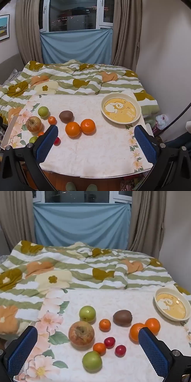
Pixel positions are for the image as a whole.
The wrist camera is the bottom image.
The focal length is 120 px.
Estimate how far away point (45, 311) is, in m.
0.42
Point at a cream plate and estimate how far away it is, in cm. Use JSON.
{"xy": [172, 306], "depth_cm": 43.2}
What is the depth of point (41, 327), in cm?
36.3
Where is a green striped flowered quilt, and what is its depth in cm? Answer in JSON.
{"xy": [60, 279], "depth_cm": 85.2}
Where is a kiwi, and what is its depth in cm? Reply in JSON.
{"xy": [122, 318], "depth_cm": 36.3}
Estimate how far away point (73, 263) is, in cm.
101.5
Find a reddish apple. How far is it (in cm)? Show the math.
Location: (81, 333)
Edges: (70, 326), (92, 341)
Apparent size = √((92 - 70)² + (341 - 326)²) = 27 px
True size ≈ 6.9 cm
Distance = focal length · true size / apparent size = 120 · 6.9 / 27 = 30.7 cm
